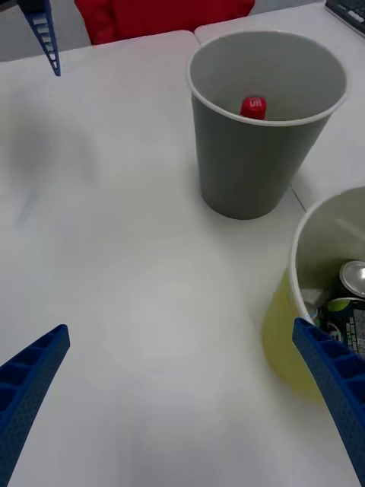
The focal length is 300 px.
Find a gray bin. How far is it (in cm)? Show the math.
Location: (237, 166)
Edges: (261, 31), (281, 196)
Apparent span = sqrt((281 - 261)**2 + (196 - 31)**2) = 166 px
True span ~ 24.4 cm
Distance = focal length * true span / apparent span = 300 * 24.4 / 166 = 44.1 cm
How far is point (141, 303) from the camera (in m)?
0.465
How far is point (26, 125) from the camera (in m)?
0.665
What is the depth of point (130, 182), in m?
0.584
